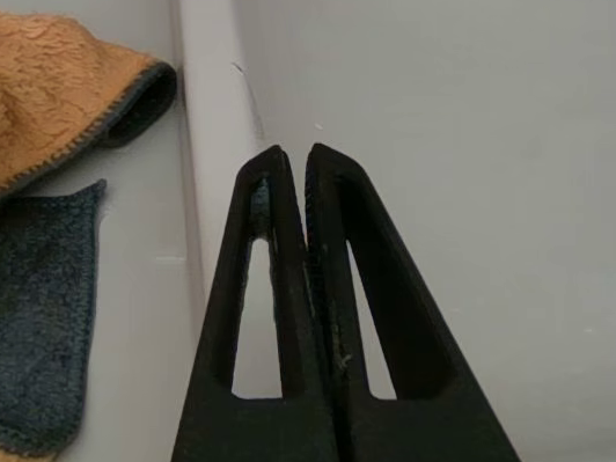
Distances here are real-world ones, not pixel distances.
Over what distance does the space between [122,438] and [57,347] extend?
0.106 feet

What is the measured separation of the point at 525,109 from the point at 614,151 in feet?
0.127

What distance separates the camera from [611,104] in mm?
332

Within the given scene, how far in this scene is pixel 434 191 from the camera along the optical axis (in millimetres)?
293

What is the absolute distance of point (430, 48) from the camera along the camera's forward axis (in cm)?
34.6

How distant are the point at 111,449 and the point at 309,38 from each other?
20.8cm

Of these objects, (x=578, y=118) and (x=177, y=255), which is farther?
(x=578, y=118)

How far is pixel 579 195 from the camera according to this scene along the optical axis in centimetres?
29.9

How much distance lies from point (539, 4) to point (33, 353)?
29.2cm

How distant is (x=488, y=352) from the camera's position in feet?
0.822

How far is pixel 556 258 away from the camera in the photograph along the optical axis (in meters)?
0.278

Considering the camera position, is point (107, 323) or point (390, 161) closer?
point (107, 323)

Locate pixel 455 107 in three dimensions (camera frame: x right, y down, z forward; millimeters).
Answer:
(61, -52, 323)

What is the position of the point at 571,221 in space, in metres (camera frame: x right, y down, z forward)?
(0.097, -0.004, 0.290)

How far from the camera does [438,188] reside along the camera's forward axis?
29.4 centimetres

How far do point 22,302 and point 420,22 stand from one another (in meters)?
0.231

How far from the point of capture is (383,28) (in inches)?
13.95

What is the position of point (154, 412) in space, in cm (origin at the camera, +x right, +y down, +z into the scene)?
(-4.1, 4.8, 19.6)

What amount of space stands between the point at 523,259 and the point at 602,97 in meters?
0.102

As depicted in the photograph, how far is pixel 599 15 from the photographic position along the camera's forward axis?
37.1 cm
